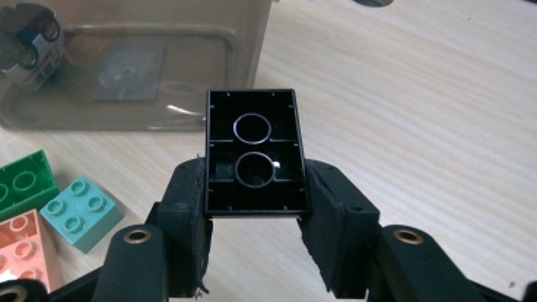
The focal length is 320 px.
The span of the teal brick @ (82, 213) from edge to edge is 4cm.
